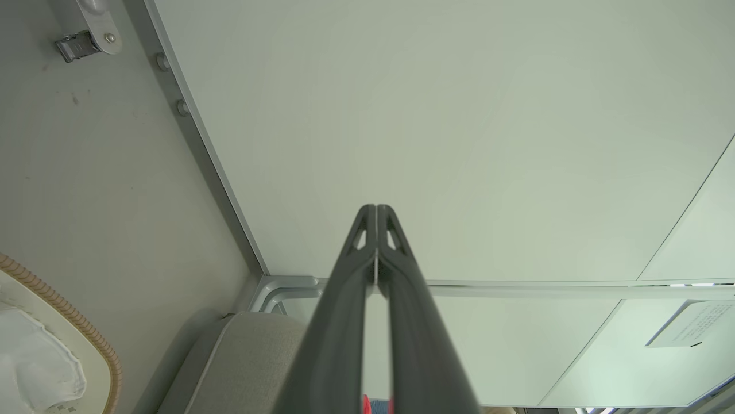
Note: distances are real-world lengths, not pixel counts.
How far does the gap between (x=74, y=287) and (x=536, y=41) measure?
2.793ft

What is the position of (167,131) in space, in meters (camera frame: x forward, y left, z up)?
(0.618, 0.454, 0.147)

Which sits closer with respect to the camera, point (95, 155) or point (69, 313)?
point (69, 313)

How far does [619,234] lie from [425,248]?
47.8cm

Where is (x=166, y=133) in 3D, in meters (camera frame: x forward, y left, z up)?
(0.614, 0.454, 0.143)

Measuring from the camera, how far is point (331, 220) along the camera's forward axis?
2.495 feet

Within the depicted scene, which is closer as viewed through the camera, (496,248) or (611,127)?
(611,127)

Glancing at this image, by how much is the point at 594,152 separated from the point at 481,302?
0.563 m

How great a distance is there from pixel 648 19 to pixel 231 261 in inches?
42.43

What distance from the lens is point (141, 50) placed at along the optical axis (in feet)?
1.785

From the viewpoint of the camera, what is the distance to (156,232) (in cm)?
58.6

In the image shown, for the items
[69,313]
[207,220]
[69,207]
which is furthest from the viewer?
[207,220]

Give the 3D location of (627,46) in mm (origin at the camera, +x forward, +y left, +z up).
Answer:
(442, -423, 247)

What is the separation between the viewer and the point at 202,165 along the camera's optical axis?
0.731 meters

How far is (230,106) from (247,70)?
0.091m

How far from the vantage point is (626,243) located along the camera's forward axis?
2.293ft

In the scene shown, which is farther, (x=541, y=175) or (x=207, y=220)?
(x=207, y=220)

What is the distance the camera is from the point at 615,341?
96.0cm

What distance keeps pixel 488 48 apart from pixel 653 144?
0.391 meters

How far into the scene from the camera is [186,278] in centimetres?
66.8

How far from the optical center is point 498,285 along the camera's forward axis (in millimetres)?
863

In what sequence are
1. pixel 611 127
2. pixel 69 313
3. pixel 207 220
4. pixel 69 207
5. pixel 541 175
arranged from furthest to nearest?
pixel 207 220, pixel 541 175, pixel 611 127, pixel 69 207, pixel 69 313

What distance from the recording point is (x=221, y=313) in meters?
0.800
